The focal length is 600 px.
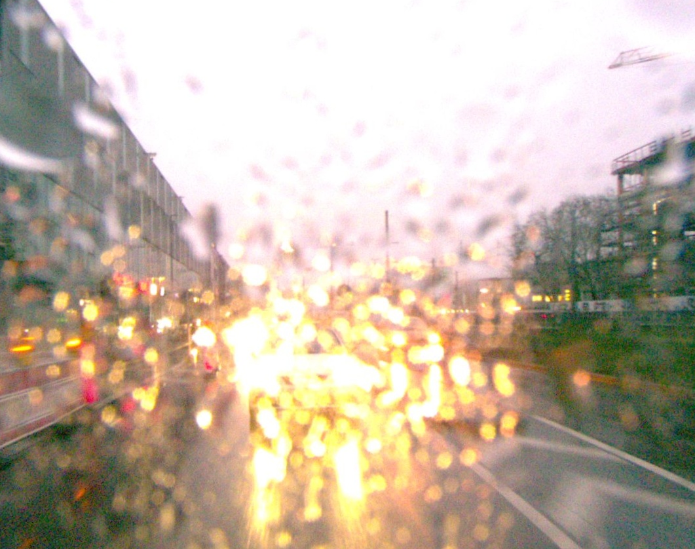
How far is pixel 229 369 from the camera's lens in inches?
647

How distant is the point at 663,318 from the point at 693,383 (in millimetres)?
43176

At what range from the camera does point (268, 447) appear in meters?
8.41

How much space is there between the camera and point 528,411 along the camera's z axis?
31.4 ft

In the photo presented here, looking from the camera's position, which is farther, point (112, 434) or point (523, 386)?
point (523, 386)

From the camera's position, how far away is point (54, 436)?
8.00m

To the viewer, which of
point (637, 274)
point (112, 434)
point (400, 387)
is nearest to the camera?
point (112, 434)

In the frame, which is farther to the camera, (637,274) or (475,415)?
(637,274)

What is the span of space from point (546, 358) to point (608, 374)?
484 cm

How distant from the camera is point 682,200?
230ft

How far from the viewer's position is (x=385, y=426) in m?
8.76

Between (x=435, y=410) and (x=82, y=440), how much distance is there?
225 inches

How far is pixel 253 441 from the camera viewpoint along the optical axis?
8.59 metres

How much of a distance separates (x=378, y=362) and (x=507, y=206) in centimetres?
910

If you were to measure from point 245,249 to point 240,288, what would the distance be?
3.33 metres

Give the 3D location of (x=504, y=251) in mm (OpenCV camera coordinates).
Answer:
(5938, -800, 24175)

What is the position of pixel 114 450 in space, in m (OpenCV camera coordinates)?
(-3.89, 2.90, 9.28)

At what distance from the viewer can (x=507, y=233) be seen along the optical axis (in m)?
23.3

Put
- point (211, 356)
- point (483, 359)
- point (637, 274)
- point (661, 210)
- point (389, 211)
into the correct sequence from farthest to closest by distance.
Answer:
1. point (637, 274)
2. point (661, 210)
3. point (389, 211)
4. point (483, 359)
5. point (211, 356)

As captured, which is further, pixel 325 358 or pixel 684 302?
pixel 684 302

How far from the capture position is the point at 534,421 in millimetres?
8774

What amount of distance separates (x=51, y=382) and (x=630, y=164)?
270 ft

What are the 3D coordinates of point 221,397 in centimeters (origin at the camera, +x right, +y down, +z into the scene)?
(-432, 412, 1925)
